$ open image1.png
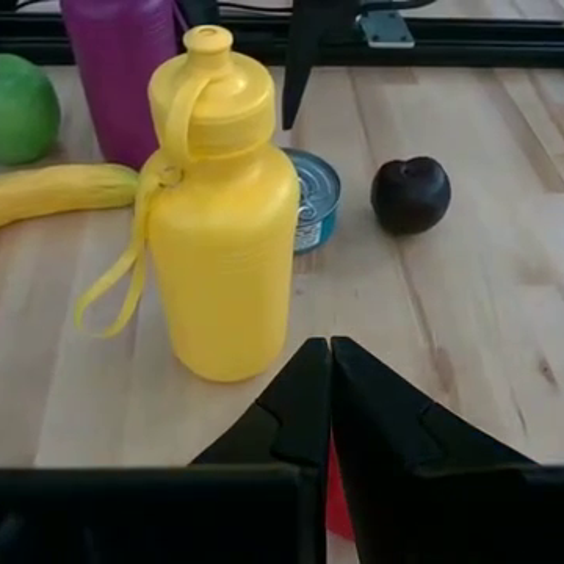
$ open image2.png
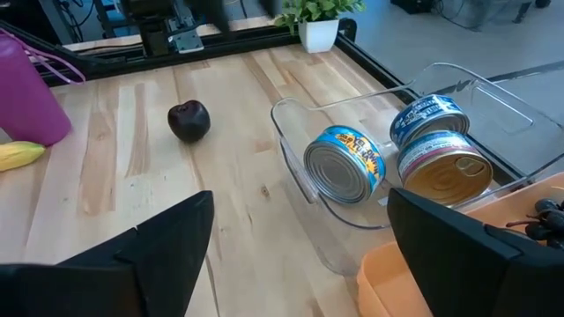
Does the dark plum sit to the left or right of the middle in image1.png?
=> right
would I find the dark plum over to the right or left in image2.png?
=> left
